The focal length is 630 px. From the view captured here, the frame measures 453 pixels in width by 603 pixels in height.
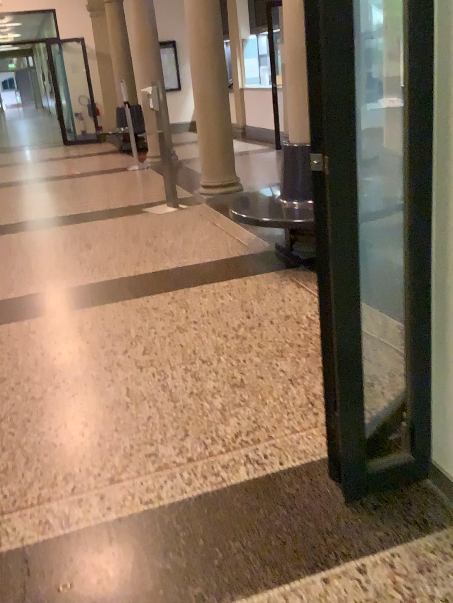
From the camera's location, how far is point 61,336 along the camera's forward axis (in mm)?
3826

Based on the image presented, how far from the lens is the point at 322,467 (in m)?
2.37

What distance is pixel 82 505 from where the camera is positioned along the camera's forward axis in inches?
91.3

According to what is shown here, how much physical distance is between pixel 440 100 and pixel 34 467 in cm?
201

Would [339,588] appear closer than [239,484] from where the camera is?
Yes

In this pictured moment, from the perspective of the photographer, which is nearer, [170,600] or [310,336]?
[170,600]

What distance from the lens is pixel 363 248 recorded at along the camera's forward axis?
231cm

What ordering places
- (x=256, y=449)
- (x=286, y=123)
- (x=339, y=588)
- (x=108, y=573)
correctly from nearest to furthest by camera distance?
1. (x=339, y=588)
2. (x=108, y=573)
3. (x=256, y=449)
4. (x=286, y=123)

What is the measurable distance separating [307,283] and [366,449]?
2.05 metres

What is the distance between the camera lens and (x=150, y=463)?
2.52 meters

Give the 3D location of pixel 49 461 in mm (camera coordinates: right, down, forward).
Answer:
(-713, 643, 2599)

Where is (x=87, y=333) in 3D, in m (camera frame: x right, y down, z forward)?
(-0.83, 0.19, 3.83)

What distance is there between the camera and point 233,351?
341 cm

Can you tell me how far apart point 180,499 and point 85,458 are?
505 mm

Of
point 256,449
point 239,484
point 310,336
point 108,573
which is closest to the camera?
point 108,573

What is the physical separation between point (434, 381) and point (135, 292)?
2.72 metres

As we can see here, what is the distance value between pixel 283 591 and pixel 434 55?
1575 mm

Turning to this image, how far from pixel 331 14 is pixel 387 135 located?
0.53 meters

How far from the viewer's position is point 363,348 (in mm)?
2418

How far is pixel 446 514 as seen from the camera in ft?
6.79

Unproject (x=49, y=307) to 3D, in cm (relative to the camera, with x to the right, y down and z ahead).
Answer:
(-120, 4, 432)

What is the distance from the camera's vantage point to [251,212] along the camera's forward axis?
4487 millimetres

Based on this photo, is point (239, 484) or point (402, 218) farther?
point (239, 484)
